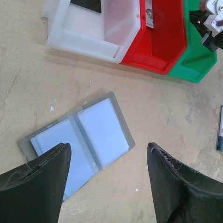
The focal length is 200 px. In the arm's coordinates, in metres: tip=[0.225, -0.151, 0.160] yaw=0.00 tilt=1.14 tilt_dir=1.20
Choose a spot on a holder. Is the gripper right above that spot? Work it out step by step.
Holder: pixel (108, 148)
Going straight down, the gripper lands at: (41, 147)
Gap right in the image ≈ 0.096 m
Gap up in the image ≈ 0.001 m
Image right, in the arm's axes = (cos(yaw), sin(yaw)) = (cos(0.00), sin(0.00)) = (1.000, 0.000)
Image up, in the arm's axes = (-sin(yaw), cos(yaw)) = (0.000, 1.000)
Move = gap right × image right + gap up × image up = 0.096 × (1.000, 0.000) + 0.001 × (0.000, 1.000) = (0.096, 0.001) m
New position = tip + move = (0.225, -0.151) + (0.096, 0.001) = (0.321, -0.150) m
Length of the move = √(0.096² + 0.001²) = 0.096 m
Lined up (within 0.02 m)? 0.096 ≥ 0.02, so no
